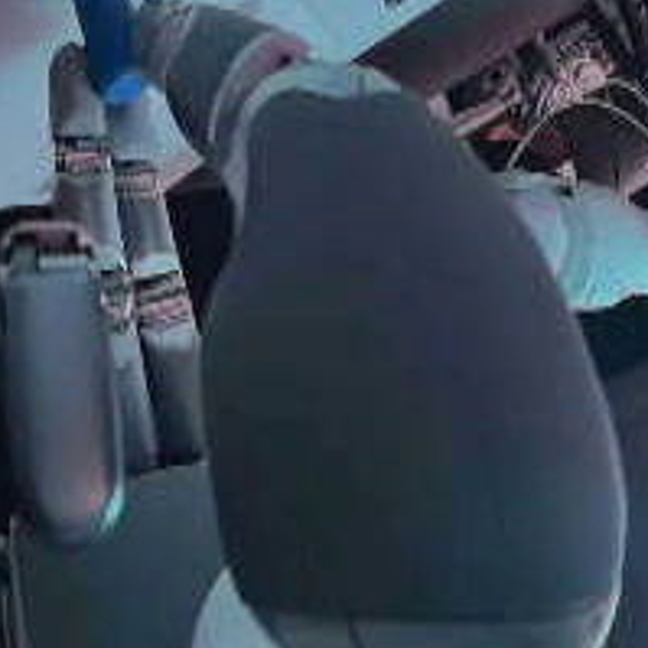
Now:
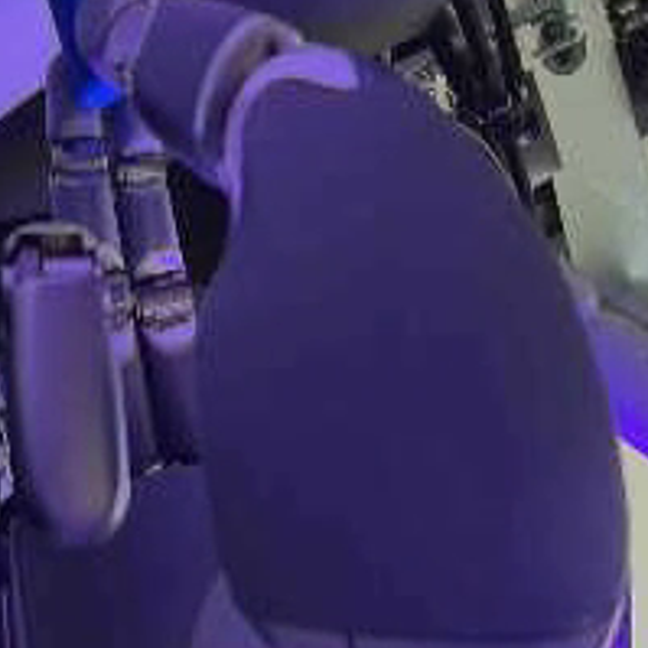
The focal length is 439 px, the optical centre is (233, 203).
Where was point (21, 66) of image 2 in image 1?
[365, 34]
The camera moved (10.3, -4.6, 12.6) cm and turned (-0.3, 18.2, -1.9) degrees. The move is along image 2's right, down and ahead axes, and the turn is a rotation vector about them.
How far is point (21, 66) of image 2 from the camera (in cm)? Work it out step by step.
Same point in image 1: (365, 34)
Lens distortion: too large to triangulate
Depth by eye ≈ 19.3 cm
